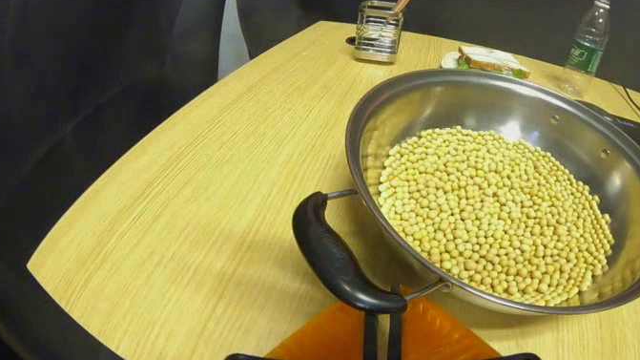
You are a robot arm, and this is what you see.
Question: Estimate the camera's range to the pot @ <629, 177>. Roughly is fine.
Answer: Looks like 7 in.

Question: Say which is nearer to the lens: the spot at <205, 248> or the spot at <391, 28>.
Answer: The spot at <205, 248> sits closer.

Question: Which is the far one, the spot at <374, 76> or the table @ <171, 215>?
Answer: It's the spot at <374, 76>.

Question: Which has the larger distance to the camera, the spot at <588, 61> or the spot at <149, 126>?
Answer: The spot at <149, 126> sits farther back.

